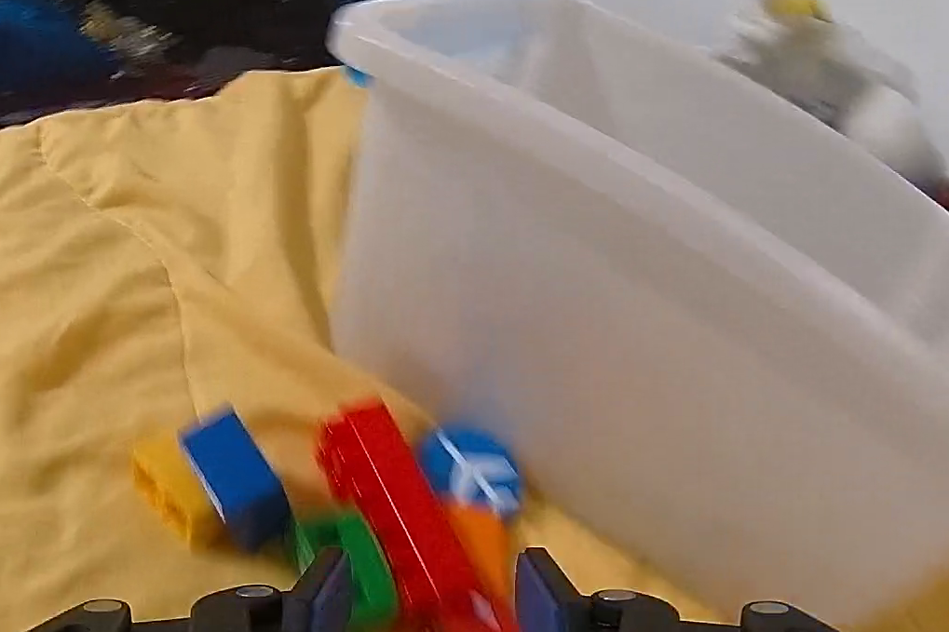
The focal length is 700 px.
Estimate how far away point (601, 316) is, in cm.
19.0
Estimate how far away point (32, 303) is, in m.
0.227
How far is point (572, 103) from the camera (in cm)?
30.1
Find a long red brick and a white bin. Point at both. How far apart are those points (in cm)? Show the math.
Long red brick: pixel (416, 539), depth ~ 19.0 cm
White bin: pixel (676, 334), depth ~ 17.8 cm
Offset across the image ~ 8.9 cm
Depth offset = 19.0 - 17.8 = 1.2 cm
Straight-line distance = sqrt(offset across the image**2 + depth offset**2) = sqrt(8.9**2 + 1.2**2) = 9.0 cm
